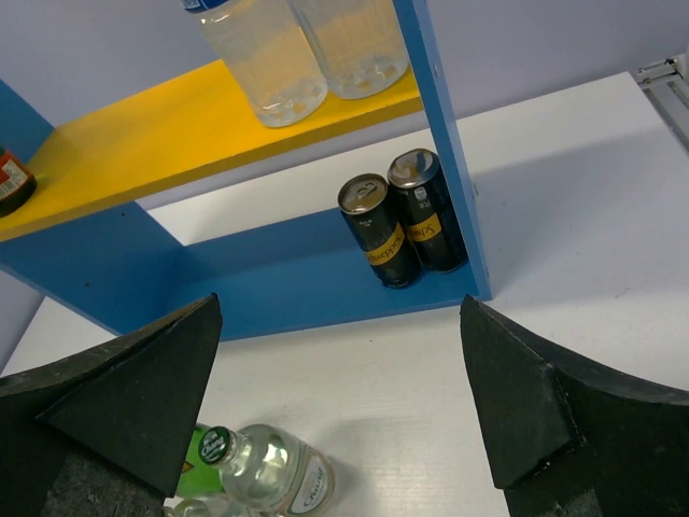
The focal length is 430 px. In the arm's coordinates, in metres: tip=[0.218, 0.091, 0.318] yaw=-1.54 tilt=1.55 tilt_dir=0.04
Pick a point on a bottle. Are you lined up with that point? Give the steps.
Bottle: pixel (273, 473)
Spot straight below the gripper: (483, 480)
Gap right in the picture ≈ -0.148 m
Gap up in the picture ≈ -0.005 m
Picture right, in the arm's axes = (cos(yaw), sin(yaw)) = (cos(-1.54), sin(-1.54)) = (0.031, -1.000)
Picture up, in the arm's axes = (-sin(yaw), cos(yaw)) = (1.000, 0.031)
Move = gap right · picture right + gap up · picture up = -0.148 · (0.031, -1.000) + (-0.005) · (1.000, 0.031) = (-0.010, 0.148) m
Goal = tip + move = (0.218, 0.091) + (-0.010, 0.148) = (0.208, 0.239) m
Length of the move = √((-0.010)² + 0.148²) = 0.148 m
Lined up (within 0.02 m)? 0.148 ≥ 0.02, so no
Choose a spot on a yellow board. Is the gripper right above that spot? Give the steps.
Yellow board: pixel (190, 128)
Spot straight below the gripper: (483, 480)
Gap right in the picture ≈ -0.180 m
Gap up in the picture ≈ 0.259 m
Picture right, in the arm's axes = (cos(yaw), sin(yaw)) = (cos(-1.54), sin(-1.54)) = (0.031, -1.000)
Picture up, in the arm's axes = (-sin(yaw), cos(yaw)) = (1.000, 0.031)
Move = gap right · picture right + gap up · picture up = -0.180 · (0.031, -1.000) + 0.259 · (1.000, 0.031) = (0.253, 0.188) m
Goal = tip + move = (0.218, 0.091) + (0.253, 0.188) = (0.471, 0.279) m
Length of the move = √(0.253² + 0.188²) = 0.315 m
Lined up (within 0.02 m)? 0.315 ≥ 0.02, so no
